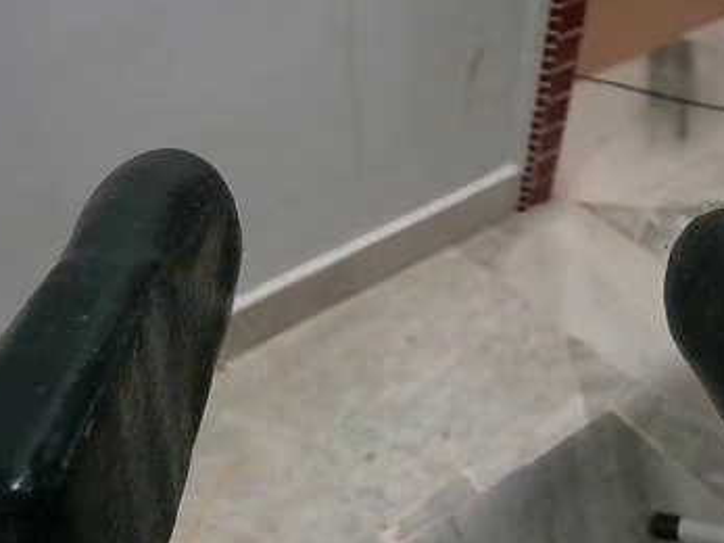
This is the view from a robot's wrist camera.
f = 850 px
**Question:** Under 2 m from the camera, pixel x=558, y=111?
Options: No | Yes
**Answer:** Yes

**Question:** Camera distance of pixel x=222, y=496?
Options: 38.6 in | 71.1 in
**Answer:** 38.6 in

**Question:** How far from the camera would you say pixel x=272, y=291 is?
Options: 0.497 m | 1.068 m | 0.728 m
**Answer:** 1.068 m

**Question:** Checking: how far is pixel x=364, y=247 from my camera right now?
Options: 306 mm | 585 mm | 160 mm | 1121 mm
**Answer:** 1121 mm

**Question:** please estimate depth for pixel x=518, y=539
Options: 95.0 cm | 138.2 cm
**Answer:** 95.0 cm

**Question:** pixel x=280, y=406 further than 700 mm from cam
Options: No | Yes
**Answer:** Yes

